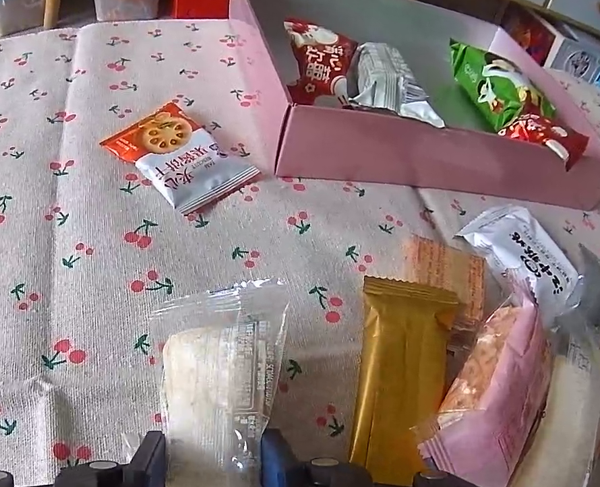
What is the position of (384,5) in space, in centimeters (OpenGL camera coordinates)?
(7.8, 20.3, -38.9)

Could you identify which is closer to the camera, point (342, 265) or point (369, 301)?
point (369, 301)

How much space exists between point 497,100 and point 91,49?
289mm

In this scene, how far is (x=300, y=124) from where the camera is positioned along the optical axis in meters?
0.236

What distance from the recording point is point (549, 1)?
1.166 m

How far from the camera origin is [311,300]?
0.214m

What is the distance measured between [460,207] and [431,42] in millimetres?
211

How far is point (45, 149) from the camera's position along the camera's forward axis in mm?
246

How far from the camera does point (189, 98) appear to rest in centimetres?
29.6

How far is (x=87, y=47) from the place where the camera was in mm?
318

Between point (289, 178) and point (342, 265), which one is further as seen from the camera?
point (289, 178)

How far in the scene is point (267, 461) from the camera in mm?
120

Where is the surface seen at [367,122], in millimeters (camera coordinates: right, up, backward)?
(34, 60, -243)

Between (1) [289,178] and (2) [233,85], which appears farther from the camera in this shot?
(2) [233,85]

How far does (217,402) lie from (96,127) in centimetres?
19.1

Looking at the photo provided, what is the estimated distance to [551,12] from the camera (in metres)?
1.198

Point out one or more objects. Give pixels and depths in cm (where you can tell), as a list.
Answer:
- gold wrapper [402, 374]: 17.7 cm
- pink wafer packet [497, 400]: 15.8 cm
- orange-and-white biscuit packet [178, 154]: 24.5 cm
- clear-wrapped pale rice cake [216, 374]

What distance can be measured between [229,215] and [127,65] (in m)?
0.153
